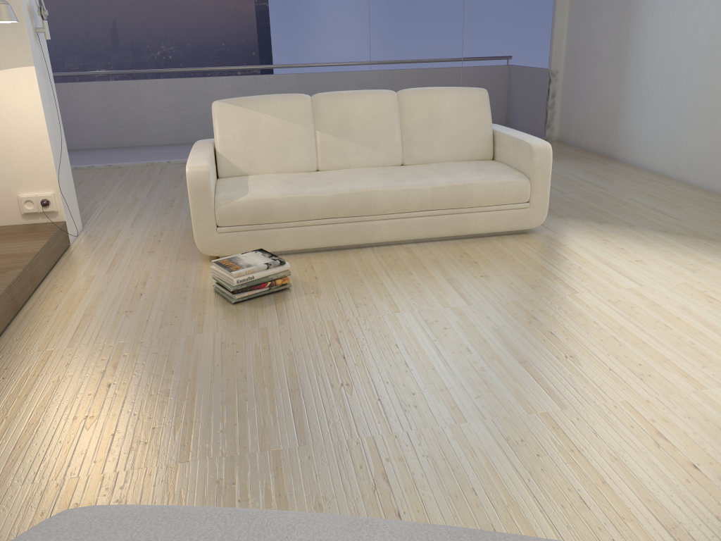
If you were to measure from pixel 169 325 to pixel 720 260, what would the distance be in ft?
9.54

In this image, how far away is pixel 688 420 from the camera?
2053 mm

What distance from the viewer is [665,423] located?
2043 millimetres

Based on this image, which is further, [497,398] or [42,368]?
[42,368]

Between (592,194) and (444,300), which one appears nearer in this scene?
(444,300)

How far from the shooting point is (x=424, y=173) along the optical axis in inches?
154

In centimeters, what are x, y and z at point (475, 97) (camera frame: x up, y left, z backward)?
(117, -78, -424)

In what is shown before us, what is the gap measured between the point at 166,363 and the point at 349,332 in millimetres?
768

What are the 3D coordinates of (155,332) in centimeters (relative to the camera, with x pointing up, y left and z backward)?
(-28, 91, -277)

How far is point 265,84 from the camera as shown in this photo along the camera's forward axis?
738 cm

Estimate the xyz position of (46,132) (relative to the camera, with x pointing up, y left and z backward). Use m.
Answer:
(0.82, 1.87, -3.72)

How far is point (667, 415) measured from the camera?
2.08 meters

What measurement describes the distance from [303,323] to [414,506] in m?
1.24

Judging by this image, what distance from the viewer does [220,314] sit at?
293 cm

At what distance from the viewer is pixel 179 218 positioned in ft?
14.7

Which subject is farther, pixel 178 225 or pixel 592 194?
pixel 592 194

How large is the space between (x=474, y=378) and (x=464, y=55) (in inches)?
201

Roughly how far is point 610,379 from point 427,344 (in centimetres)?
71

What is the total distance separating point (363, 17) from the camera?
6.30 meters

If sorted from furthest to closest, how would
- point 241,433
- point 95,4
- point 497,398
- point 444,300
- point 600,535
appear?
1. point 95,4
2. point 444,300
3. point 497,398
4. point 241,433
5. point 600,535

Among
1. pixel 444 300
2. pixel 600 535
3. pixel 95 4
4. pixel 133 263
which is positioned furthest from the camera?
pixel 95 4

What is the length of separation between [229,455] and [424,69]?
5.47 m

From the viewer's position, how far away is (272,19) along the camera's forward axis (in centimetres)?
614
